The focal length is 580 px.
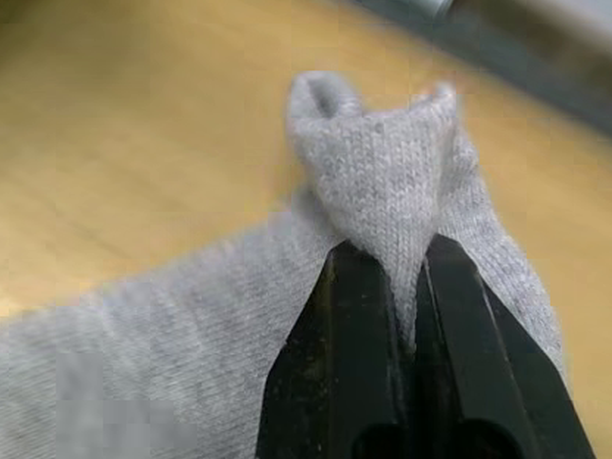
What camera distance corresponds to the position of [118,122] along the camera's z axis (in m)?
0.138

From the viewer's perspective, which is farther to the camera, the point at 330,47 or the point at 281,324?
the point at 330,47

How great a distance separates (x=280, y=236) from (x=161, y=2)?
0.087 meters

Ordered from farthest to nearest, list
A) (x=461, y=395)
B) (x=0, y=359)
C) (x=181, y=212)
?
(x=181, y=212) > (x=0, y=359) > (x=461, y=395)

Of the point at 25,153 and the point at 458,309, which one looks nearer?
the point at 458,309

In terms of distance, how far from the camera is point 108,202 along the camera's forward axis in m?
0.129

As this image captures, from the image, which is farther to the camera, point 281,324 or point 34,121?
point 34,121

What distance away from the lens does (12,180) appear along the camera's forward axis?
13.0cm

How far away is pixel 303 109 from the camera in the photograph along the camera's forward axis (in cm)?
10.6

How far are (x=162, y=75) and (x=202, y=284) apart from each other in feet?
0.217

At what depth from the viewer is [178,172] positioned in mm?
133

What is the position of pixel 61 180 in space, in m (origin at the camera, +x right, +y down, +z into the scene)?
(-0.055, -0.011, 0.131)

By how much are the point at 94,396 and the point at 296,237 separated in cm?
4.1

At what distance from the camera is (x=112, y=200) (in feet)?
0.425

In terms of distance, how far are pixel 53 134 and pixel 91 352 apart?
2.52 inches

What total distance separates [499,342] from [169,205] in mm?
84

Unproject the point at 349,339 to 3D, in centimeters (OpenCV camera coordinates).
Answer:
(0.5, 1.3, 6.8)

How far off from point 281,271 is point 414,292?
1.15 inches

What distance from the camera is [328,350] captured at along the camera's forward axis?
2.67 inches

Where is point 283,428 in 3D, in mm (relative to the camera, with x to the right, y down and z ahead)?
(-2, 21, 63)

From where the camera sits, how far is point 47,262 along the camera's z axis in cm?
12.2

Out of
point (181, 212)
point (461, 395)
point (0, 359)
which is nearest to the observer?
point (461, 395)

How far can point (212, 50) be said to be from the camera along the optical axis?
0.149 meters
